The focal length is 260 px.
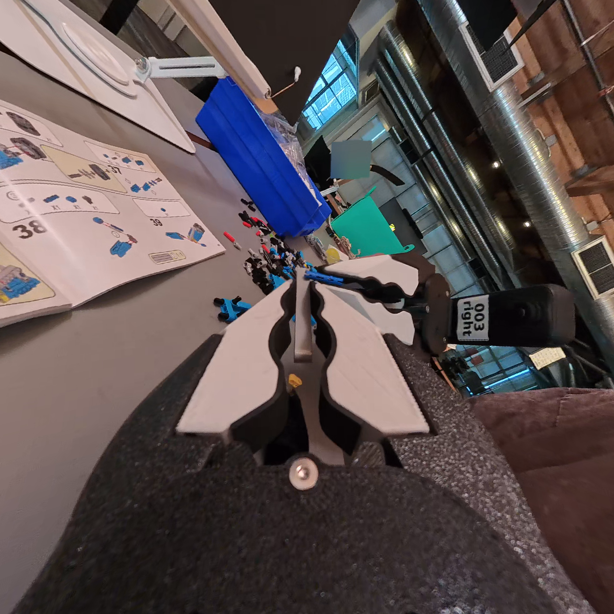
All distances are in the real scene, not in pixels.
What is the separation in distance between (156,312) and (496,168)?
5619mm

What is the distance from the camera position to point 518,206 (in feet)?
13.708

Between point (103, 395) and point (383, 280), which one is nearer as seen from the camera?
point (103, 395)

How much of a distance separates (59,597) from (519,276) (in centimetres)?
616.5

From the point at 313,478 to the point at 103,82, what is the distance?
1.394ft

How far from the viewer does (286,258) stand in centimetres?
45.4

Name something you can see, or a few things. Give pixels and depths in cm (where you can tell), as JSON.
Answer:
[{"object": "thin blue beam", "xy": [327, 277]}, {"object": "open instruction booklet", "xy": [99, 216], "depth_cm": 17.0}, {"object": "white stand", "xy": [83, 66], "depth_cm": 26.4}, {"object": "grey table", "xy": [83, 382], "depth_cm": 12.5}, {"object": "flat grey beam", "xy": [303, 318], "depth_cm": 12.8}, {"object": "blue bin", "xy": [265, 166], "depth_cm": 47.2}]

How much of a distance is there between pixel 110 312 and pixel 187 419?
0.417 feet

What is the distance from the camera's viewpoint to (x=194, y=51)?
3.512m

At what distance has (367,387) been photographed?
0.244ft

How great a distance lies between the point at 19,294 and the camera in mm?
112

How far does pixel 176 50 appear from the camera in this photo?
129.98 inches

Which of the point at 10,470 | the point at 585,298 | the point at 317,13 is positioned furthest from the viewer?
the point at 585,298

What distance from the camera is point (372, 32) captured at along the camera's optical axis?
4.287m

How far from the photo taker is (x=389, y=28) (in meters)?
4.315

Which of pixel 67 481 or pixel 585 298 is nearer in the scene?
pixel 67 481

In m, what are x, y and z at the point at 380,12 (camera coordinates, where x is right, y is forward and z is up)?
(1.149, 4.051, 4.629)

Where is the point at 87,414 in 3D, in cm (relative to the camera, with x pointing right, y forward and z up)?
(-10.2, 11.9, -5.0)
